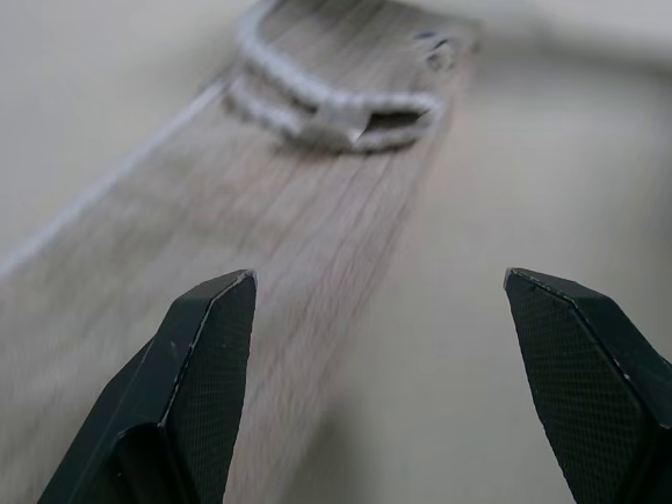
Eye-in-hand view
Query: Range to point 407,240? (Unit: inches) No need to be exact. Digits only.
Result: 7
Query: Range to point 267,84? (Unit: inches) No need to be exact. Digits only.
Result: 9
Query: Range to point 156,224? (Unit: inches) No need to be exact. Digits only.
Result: 7
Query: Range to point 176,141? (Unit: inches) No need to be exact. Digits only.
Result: 8
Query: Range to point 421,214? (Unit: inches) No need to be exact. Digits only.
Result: 7
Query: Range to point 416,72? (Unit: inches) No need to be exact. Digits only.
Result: 10
